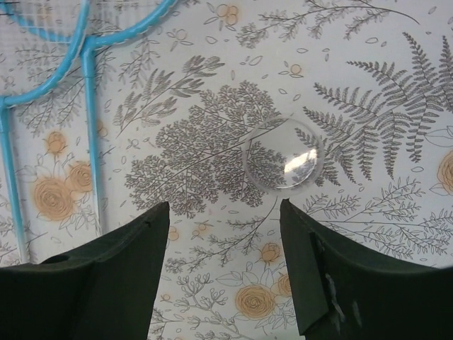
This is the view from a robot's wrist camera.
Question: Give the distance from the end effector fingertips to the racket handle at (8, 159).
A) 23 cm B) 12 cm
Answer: A

